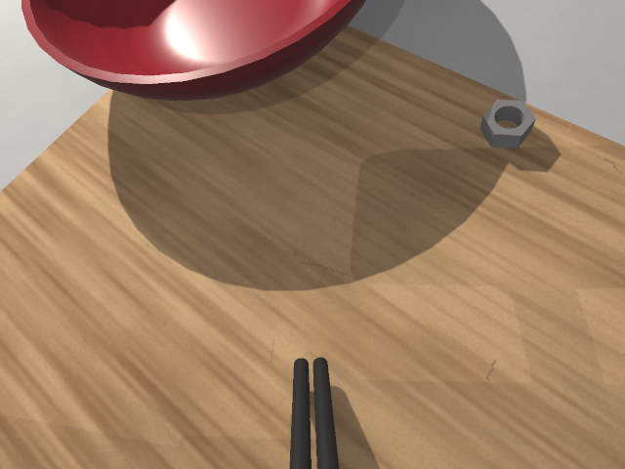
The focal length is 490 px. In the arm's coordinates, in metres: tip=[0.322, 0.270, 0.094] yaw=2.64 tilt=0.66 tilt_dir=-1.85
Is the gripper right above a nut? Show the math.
Nut: pixel (510, 114)
Spot straight below the gripper: (312, 374)
Offset right in the image ≈ 0.063 m
Offset up in the image ≈ 0.074 m
Image right, in the arm's axes = (cos(yaw), sin(yaw)) = (cos(2.64), sin(2.64)) = (-0.877, 0.481)
Image up, in the arm's axes = (-sin(yaw), cos(yaw)) = (-0.481, -0.877)
Move = offset right · image right + offset up · image up = 0.063 · (-0.877, 0.481) + 0.074 · (-0.481, -0.877) = (-0.091, -0.035) m
Goal = tip + move = (0.322, 0.270) + (-0.091, -0.035) = (0.231, 0.235) m
Distance to move = √((-0.091)² + (-0.035)²) = 0.097 m
Lined up (within 0.02 m)? 0.097 ≥ 0.02, so no
